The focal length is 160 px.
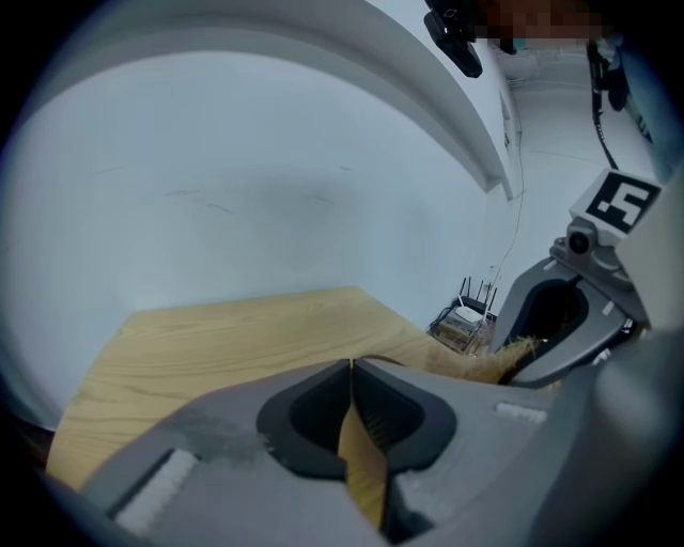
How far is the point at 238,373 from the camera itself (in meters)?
0.171

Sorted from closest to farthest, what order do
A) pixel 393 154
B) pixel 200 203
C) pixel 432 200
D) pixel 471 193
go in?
pixel 200 203 < pixel 393 154 < pixel 432 200 < pixel 471 193

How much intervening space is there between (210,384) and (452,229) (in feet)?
3.306

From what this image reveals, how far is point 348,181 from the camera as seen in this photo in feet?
1.216

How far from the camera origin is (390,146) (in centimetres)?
39.0

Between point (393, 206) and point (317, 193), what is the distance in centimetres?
25.6

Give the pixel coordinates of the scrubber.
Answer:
[514,355]

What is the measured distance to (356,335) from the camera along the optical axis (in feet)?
0.894

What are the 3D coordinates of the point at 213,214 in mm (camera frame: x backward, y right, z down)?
(-247, -248, -118)

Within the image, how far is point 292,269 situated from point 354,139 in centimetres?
36.3

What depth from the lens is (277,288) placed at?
1.230 ft

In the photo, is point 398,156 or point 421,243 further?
point 421,243

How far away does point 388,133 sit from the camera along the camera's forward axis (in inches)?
14.46

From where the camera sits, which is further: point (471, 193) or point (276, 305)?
point (471, 193)

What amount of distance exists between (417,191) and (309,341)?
0.578 m

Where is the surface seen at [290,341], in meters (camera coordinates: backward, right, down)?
(-0.243, -0.086, 0.105)

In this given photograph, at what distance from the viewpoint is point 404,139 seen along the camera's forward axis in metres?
0.401

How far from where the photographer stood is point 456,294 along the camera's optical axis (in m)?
1.077
